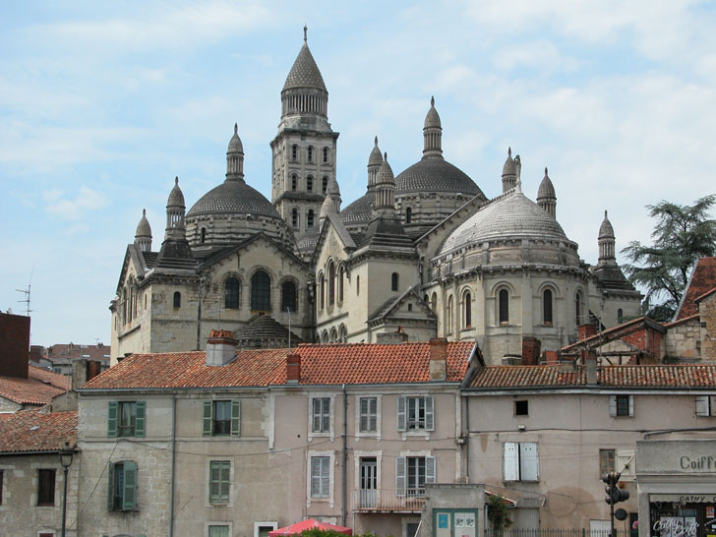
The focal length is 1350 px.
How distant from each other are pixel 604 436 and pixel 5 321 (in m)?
35.7

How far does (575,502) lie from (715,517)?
496cm

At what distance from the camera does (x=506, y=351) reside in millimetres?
65438

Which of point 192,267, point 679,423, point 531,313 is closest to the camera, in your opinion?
point 679,423

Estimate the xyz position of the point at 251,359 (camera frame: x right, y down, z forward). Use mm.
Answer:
(-3410, 2907, 43062)

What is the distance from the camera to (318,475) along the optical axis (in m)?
39.4

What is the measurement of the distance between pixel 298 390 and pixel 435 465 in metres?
4.71

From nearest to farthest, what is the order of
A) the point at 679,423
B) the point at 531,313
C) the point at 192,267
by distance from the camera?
the point at 679,423 < the point at 531,313 < the point at 192,267

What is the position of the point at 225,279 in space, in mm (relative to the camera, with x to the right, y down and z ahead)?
(-7798, 667, 79438)

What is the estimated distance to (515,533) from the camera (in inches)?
1455

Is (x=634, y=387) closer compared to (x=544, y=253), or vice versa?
(x=634, y=387)

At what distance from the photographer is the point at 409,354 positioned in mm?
41219

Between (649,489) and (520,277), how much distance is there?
32.7 metres

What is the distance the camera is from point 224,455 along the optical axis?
40281mm

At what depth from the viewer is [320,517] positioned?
38906mm

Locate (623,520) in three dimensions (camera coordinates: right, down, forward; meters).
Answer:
(6.88, 6.55, 34.97)

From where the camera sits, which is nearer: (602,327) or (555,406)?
(555,406)

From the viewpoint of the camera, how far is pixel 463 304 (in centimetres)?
6794

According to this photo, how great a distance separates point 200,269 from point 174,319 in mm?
3369

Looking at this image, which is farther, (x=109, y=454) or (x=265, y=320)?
(x=265, y=320)

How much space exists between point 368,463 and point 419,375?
3.01m

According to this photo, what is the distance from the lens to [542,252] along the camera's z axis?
6656 centimetres

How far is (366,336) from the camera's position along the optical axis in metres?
70.9
